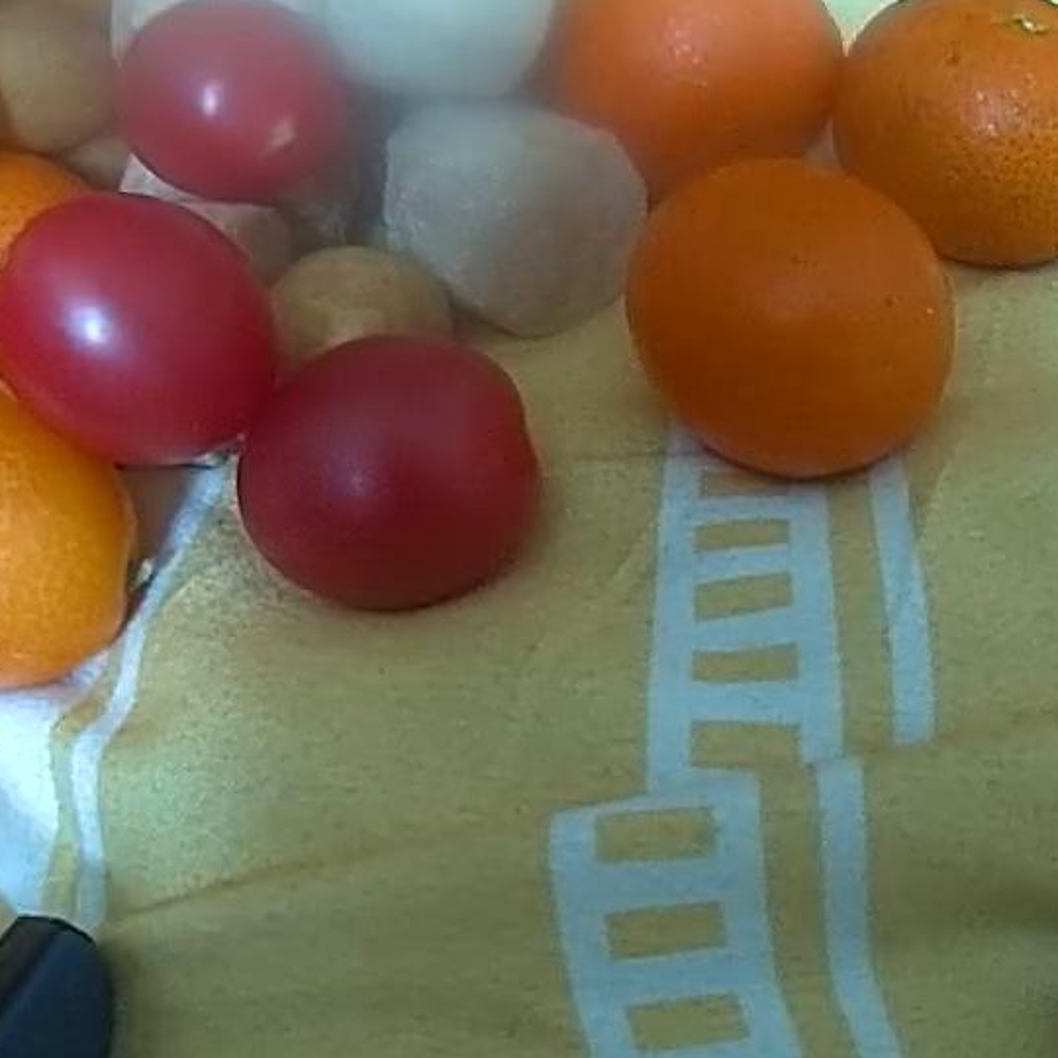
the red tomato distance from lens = 110 millimeters
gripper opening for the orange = 33 millimeters
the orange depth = 111 millimeters
